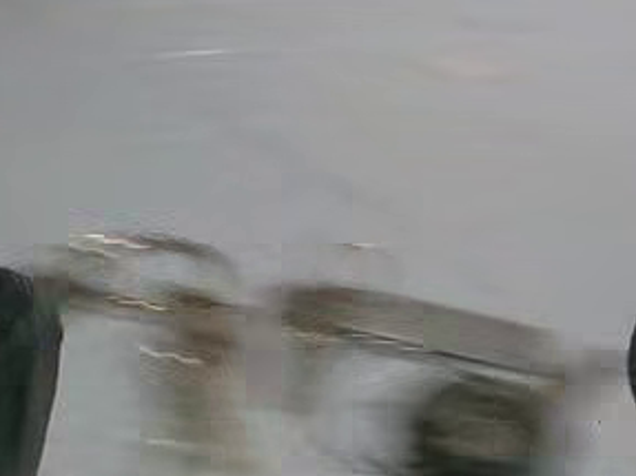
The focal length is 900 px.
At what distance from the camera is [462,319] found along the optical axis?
0.793ft

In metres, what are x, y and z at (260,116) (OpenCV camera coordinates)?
(-0.025, -0.053, 0.394)

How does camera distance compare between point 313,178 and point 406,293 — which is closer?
point 406,293

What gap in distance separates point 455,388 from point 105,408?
0.082 metres

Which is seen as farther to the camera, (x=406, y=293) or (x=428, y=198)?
(x=428, y=198)

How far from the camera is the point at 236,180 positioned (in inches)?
12.81

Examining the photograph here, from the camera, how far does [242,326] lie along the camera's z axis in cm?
23.2

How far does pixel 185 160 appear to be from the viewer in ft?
1.106

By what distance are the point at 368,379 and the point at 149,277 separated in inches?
2.81

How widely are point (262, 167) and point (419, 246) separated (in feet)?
0.263

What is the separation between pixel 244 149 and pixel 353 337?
14.6 centimetres

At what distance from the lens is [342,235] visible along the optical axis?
288mm

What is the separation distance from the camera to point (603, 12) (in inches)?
27.64

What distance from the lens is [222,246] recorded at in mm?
272

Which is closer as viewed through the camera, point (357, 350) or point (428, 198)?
point (357, 350)

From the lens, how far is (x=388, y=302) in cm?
24.5

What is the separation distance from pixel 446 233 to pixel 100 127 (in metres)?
0.150

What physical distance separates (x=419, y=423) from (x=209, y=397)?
0.048 metres

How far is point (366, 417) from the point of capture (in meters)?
0.205

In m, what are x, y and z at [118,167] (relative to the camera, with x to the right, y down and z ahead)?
(-0.072, -0.026, 0.326)

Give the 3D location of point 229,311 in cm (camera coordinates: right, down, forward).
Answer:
(-2.4, 1.9, 23.9)
